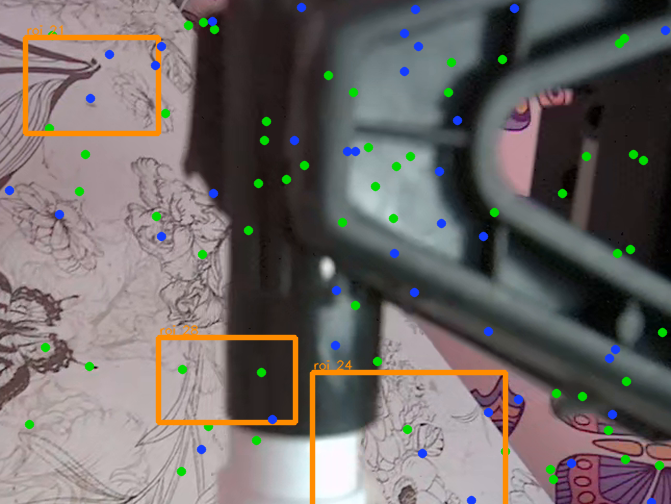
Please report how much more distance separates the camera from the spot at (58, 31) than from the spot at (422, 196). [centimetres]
49.5
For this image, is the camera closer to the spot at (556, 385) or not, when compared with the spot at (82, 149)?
yes
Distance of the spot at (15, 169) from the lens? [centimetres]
42.7
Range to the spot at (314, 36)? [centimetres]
5.1
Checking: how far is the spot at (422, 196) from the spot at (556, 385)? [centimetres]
2.2
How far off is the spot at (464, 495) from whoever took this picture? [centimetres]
53.3
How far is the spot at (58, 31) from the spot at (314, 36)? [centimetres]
56.0
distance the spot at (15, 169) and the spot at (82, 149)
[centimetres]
6.2
